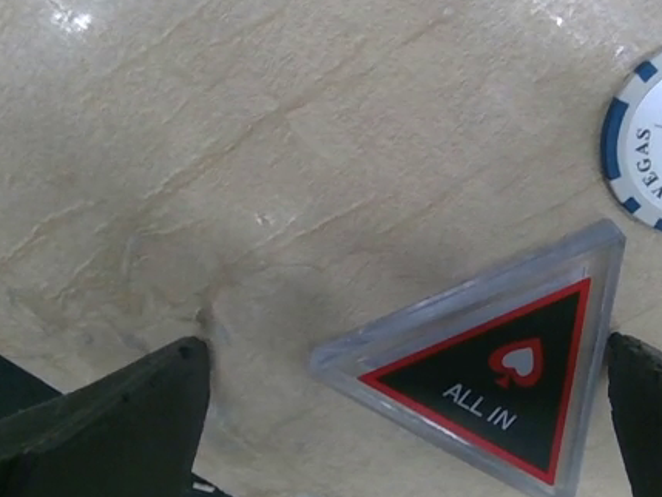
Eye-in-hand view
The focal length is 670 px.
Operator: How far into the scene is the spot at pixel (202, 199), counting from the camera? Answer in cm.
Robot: It's 14.3cm away.
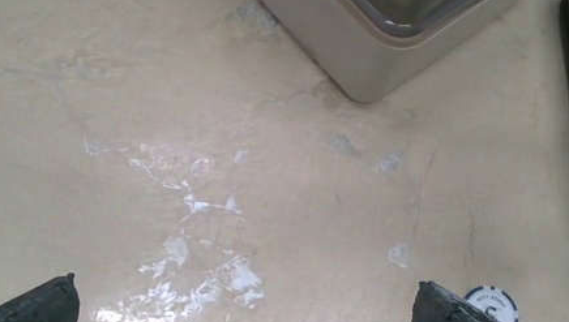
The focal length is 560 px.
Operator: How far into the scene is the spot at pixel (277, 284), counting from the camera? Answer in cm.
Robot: It's 37.6cm away.
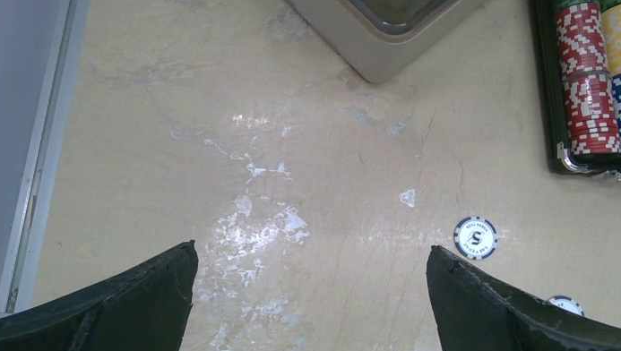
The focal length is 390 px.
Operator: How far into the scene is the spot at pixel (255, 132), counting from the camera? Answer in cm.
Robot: It's 37.9cm away.
